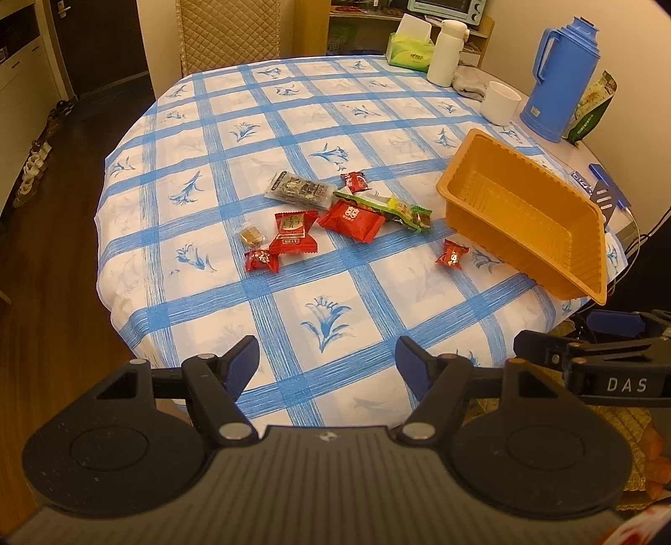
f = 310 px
Which of the small red candy @ (x=255, y=258) or the white flask would a ball rolled straight from the camera at constant speed hit first, if aimed at each in turn?
The small red candy.
Which direction, left or right in the image, do you nudge the white flask to move it nearer the small red candy @ (x=255, y=258)?
Left.
Would the camera flash's light be stronger by the time it reached the white flask than at the small red candy @ (x=255, y=258)?
No.
Would the orange tray @ (x=506, y=203) be on the right or left hand side of a person looking over the camera's shoulder?
Right.
Trading the positions of the small red candy @ (x=255, y=258) and the red snack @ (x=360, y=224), which of them, the red snack or the small red candy @ (x=255, y=258), moves to the left?
The red snack.
